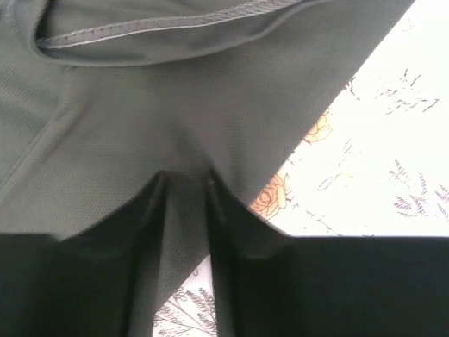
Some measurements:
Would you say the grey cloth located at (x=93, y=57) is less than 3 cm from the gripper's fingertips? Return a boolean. False
